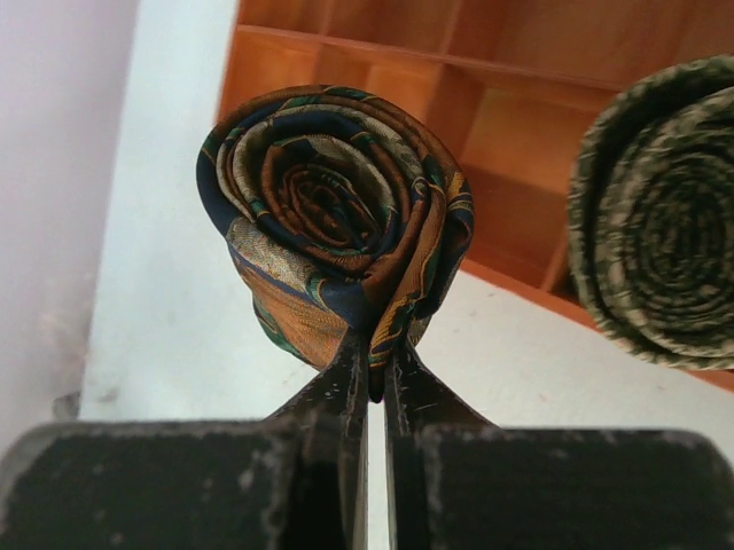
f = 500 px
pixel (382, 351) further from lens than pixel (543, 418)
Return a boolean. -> false
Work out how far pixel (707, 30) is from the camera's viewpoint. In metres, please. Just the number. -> 0.198
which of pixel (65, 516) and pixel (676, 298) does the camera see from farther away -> pixel (676, 298)
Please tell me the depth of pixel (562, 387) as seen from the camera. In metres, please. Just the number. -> 0.245
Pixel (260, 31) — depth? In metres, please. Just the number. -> 0.309
